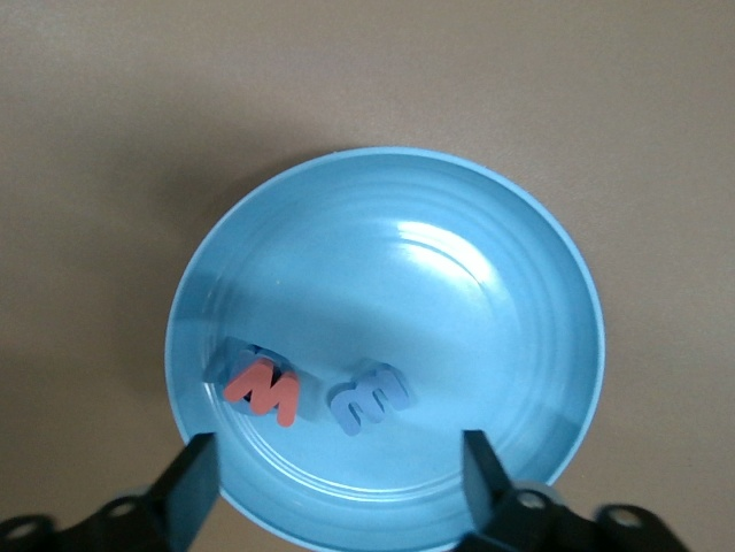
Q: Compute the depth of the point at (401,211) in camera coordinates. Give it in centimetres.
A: 20.1 centimetres.
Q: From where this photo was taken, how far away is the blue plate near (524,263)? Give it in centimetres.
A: 20.4 centimetres.
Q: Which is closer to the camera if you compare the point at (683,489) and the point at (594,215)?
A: The point at (594,215).
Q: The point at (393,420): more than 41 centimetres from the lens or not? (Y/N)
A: N.
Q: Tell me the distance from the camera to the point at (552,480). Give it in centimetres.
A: 20.6 centimetres.
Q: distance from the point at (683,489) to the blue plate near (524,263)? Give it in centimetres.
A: 16.3 centimetres.
